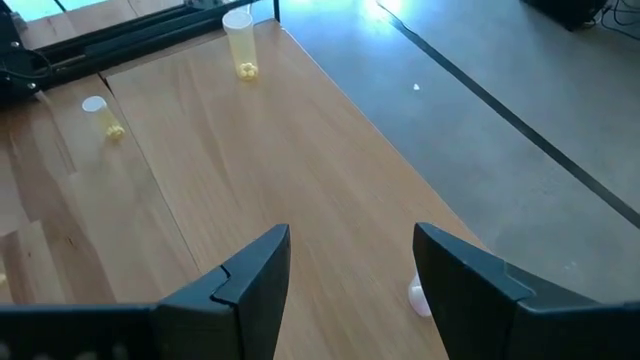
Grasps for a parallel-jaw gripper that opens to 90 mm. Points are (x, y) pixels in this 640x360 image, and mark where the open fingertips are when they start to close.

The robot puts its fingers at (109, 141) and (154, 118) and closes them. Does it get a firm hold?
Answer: No

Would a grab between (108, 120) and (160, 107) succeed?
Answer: No

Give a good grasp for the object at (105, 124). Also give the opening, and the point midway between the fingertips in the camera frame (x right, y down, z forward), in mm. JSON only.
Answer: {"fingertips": [[88, 127], [121, 110]], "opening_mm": 47, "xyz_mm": [-303, -85, 440]}

